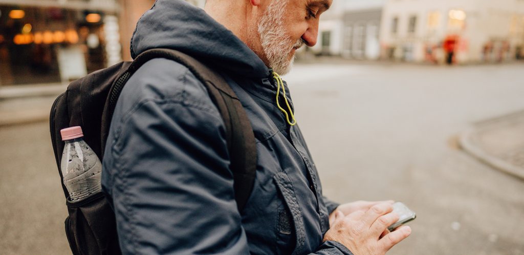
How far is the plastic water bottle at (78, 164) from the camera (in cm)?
116.2
